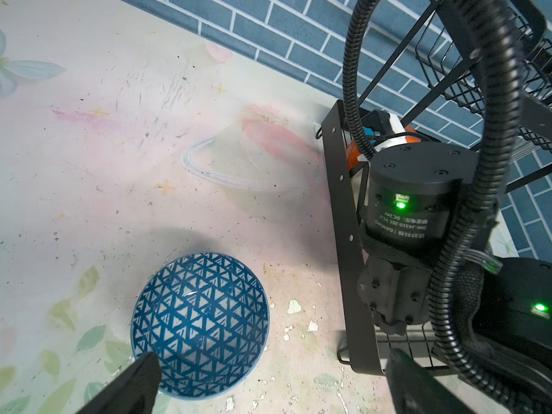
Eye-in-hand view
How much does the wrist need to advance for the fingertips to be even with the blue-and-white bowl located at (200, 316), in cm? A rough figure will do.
12
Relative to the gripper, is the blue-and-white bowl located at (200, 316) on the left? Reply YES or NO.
YES
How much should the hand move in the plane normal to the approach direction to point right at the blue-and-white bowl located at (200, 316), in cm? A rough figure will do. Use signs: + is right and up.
[-8, -11]
